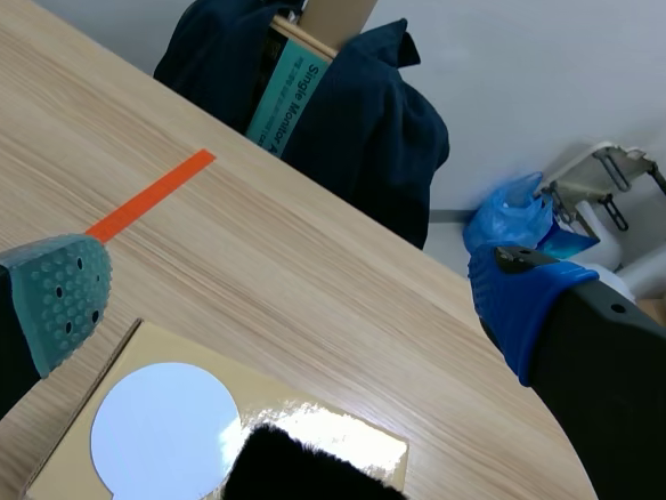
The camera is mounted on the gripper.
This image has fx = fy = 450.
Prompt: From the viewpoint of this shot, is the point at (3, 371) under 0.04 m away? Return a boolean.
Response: false

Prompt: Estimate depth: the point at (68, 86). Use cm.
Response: about 48.5 cm

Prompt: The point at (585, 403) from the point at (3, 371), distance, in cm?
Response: about 10.5 cm

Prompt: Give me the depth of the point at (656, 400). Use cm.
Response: about 6.5 cm

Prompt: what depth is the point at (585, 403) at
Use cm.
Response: about 7.7 cm

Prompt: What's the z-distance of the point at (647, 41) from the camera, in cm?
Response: about 145.7 cm

